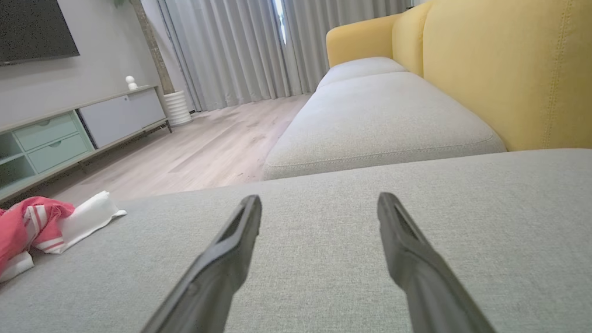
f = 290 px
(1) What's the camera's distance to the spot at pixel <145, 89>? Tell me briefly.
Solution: Depth: 2.86 metres.
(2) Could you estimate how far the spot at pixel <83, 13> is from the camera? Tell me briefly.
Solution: I'd say 2.71 metres.
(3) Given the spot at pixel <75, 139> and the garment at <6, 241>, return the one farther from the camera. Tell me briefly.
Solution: The spot at pixel <75, 139> is farther.
